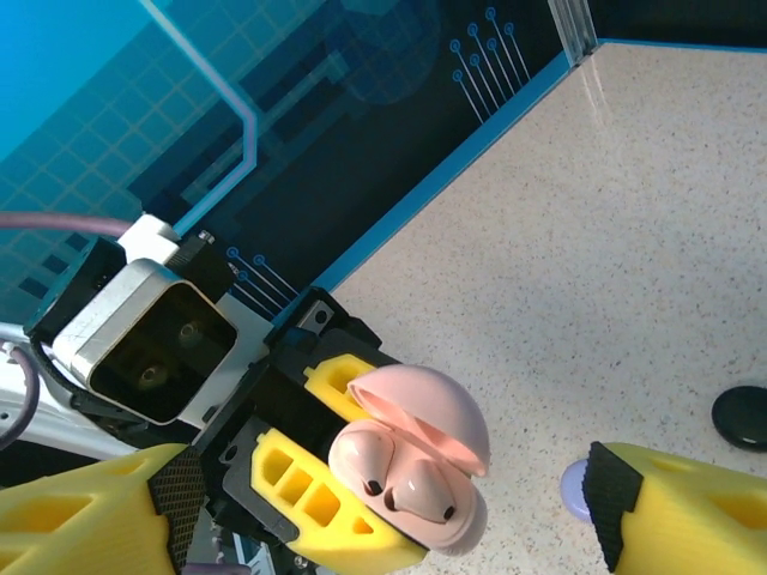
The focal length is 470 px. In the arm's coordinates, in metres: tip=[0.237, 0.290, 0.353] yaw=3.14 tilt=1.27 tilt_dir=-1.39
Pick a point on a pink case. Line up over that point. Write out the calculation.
Pink case: at (429, 416)
Going straight down, the gripper lands at: (477, 525)
Gap right in the image ~ -0.001 m
Gap up in the image ~ 0.021 m
Image right, in the arm's axes = (cos(yaw), sin(yaw)) = (cos(3.14), sin(3.14)) = (-1.000, 0.002)
Image up, in the arm's axes = (-sin(yaw), cos(yaw)) = (-0.002, -1.000)
Move = gap right * image right + gap up * image up = -0.001 * (-1.000, 0.002) + 0.021 * (-0.002, -1.000) = (0.001, -0.021) m
Target = tip + move = (0.237, 0.290) + (0.001, -0.021) = (0.238, 0.269) m
Distance to move = sqrt(0.001**2 + (-0.021)**2) = 0.021 m
Lined up before moving (within 0.02 m)? 0.021 >= 0.02, so no
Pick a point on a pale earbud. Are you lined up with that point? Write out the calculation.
Pale earbud: at (422, 494)
Going straight down, the gripper lands at: (477, 525)
Gap right in the image ~ -0.011 m
Gap up in the image ~ 0.008 m
Image right, in the arm's axes = (cos(yaw), sin(yaw)) = (cos(3.14), sin(3.14)) = (-1.000, 0.002)
Image up, in the arm's axes = (-sin(yaw), cos(yaw)) = (-0.002, -1.000)
Move = gap right * image right + gap up * image up = -0.011 * (-1.000, 0.002) + 0.008 * (-0.002, -1.000) = (0.011, -0.008) m
Target = tip + move = (0.237, 0.290) + (0.011, -0.008) = (0.248, 0.282) m
Distance to move = sqrt(0.011**2 + (-0.008)**2) = 0.014 m
Lined up (within 0.02 m)? 0.014 < 0.02, so yes
